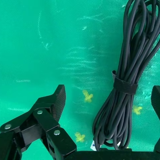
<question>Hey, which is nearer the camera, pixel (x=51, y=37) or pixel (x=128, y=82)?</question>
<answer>Pixel (x=128, y=82) is nearer.</answer>
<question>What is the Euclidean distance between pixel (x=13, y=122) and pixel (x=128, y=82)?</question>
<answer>approx 10.5 centimeters</answer>
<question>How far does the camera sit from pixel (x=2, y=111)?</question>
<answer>About 21.3 centimeters from the camera.</answer>
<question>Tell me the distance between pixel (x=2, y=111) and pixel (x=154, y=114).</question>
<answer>Looks like 20.1 centimeters.</answer>
